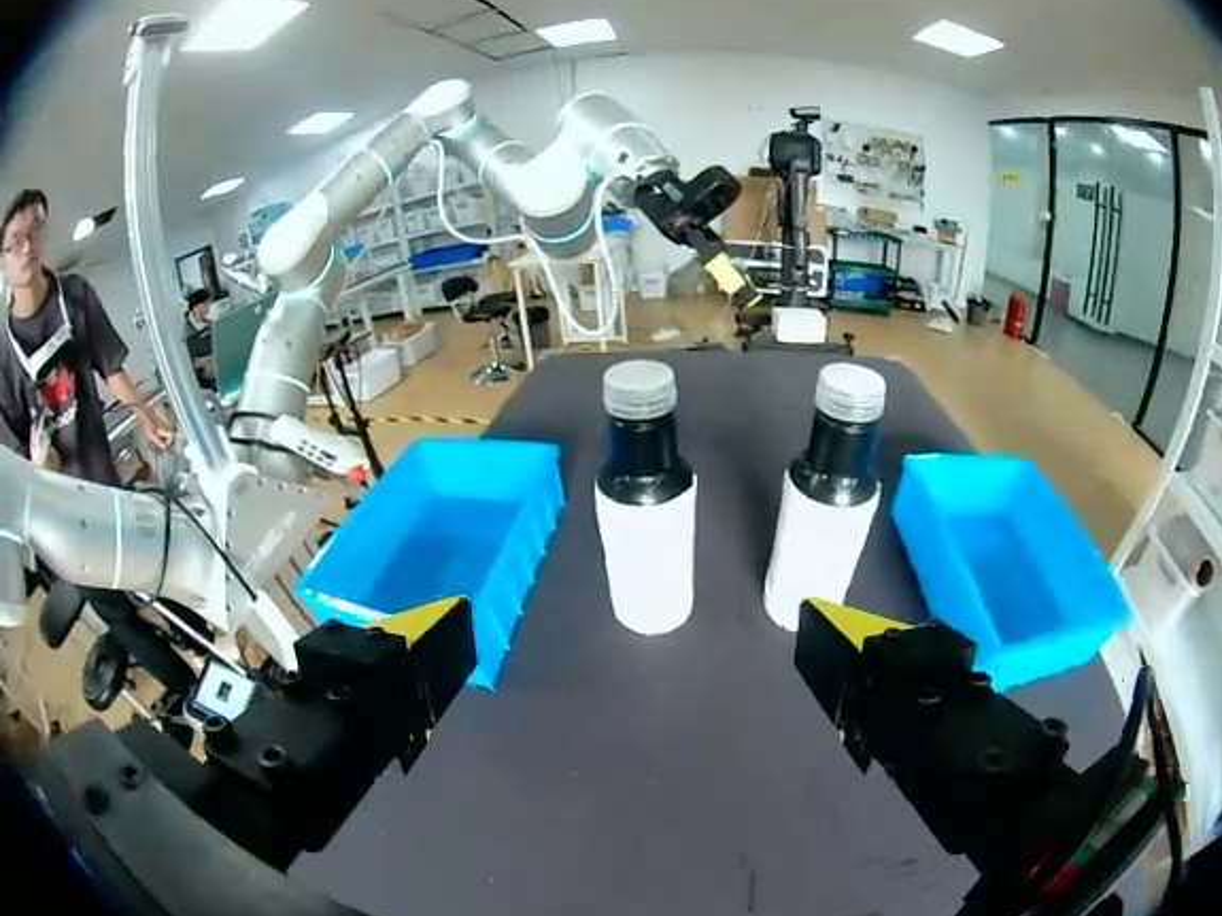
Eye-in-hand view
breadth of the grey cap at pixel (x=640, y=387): 3.8 cm
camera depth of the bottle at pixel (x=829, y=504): 24.9 cm
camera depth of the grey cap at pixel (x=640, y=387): 23.1 cm
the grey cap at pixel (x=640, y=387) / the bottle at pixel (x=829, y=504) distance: 12.9 cm
